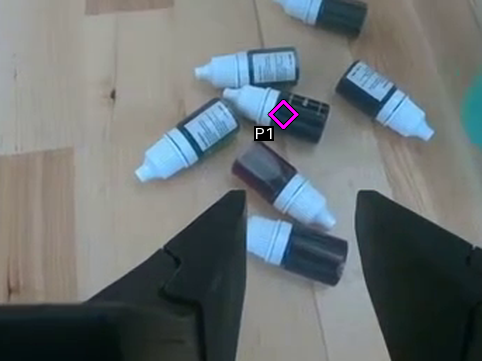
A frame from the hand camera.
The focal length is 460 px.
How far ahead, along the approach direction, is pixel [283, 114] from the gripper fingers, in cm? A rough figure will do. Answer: Looks like 10 centimetres.
